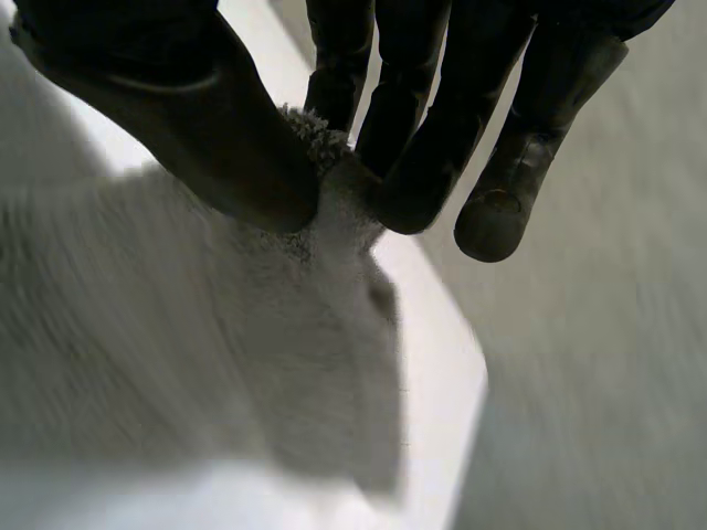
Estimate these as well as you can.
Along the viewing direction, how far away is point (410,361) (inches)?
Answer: Approximately 17.5 inches
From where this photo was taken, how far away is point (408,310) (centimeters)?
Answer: Approximately 49.4 centimeters
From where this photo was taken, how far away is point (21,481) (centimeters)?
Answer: Approximately 16.4 centimeters
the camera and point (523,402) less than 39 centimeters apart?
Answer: No
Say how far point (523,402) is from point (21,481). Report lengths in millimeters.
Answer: Approximately 611 millimeters
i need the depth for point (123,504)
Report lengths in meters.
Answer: Approximately 0.187 meters
